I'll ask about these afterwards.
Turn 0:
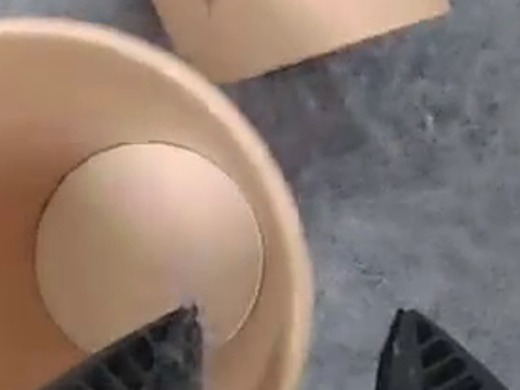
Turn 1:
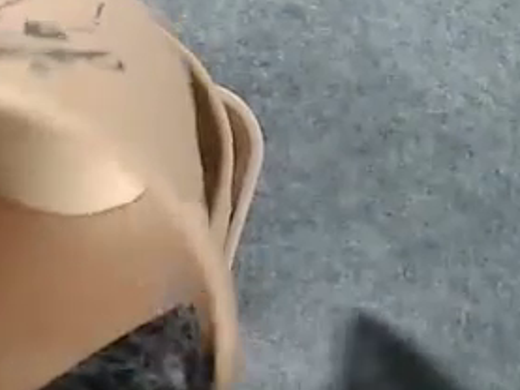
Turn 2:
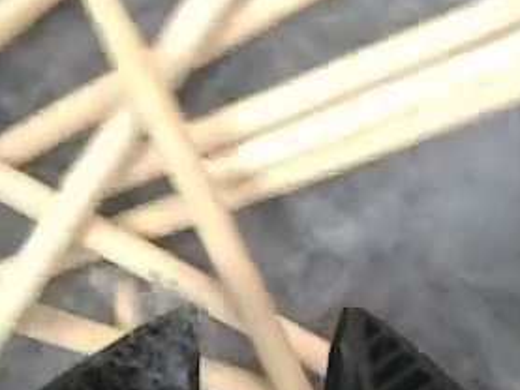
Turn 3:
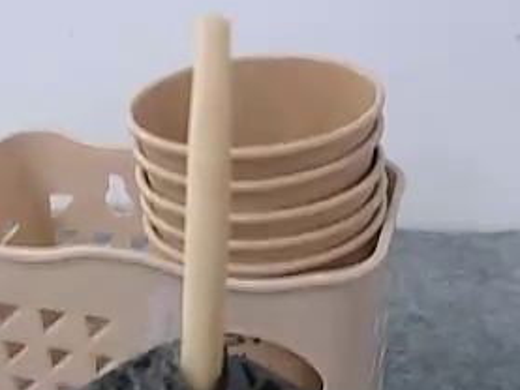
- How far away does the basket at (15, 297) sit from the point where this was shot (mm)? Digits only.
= 280
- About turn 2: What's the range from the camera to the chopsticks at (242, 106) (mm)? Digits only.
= 154
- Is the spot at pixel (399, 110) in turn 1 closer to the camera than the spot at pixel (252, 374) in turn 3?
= no
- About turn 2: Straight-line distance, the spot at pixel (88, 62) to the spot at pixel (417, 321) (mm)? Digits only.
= 81
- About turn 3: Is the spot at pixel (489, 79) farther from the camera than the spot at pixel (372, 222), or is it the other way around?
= spot at pixel (489, 79)
